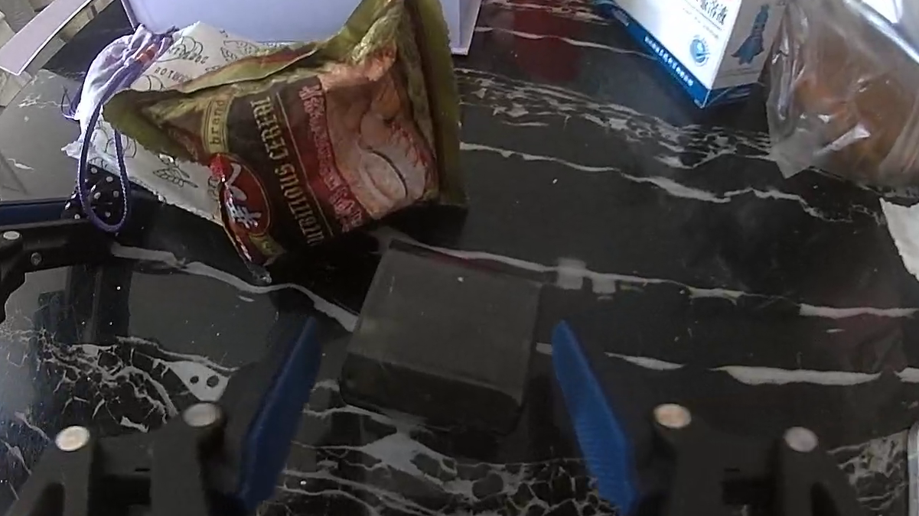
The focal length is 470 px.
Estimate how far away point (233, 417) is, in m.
0.075
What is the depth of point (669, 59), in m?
0.228
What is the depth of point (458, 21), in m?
0.228
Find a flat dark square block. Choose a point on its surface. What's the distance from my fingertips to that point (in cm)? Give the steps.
Where the fingertips would meet: pixel (438, 326), depth ≈ 12.9 cm
Flat dark square block: pixel (442, 356), depth ≈ 10.3 cm
Forward = object depth − fingertip depth = 10.3 − 12.9 = -2.6 cm
Right of the fingertips ≈ 0.1 cm
Down from the fingertips ≈ 0.0 cm
Straight-line distance = √(forward² + right² + down²) = √((-2.6)² + 0.1² + 0.0²) = 2.6 cm
